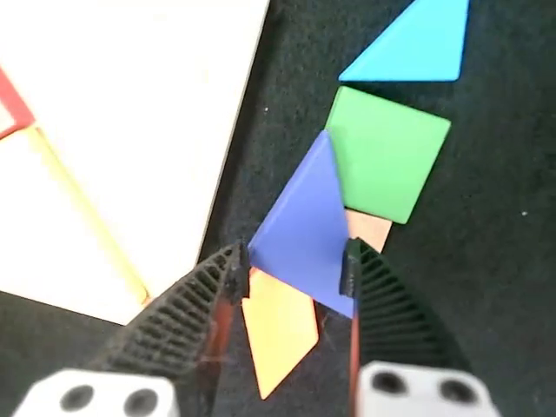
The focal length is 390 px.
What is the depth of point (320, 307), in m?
0.15
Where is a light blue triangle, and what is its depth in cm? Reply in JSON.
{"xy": [417, 44], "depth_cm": 11.5}
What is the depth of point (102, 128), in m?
0.13
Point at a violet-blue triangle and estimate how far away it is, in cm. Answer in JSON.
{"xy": [300, 226], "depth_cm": 12.6}
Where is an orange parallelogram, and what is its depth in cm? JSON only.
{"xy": [278, 326], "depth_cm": 14.0}
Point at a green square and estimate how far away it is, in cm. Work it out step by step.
Pixel: (387, 152)
Edge pixels: (359, 211), (395, 103)
Size in the image = sqrt((395 - 359)^2 + (211 - 103)^2) = 114 px
Real size: about 3.6 cm
Depth = focal length * real size / size in the image = 390 * 3.6 / 114 = 12.3 cm
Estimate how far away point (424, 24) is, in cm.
11.4
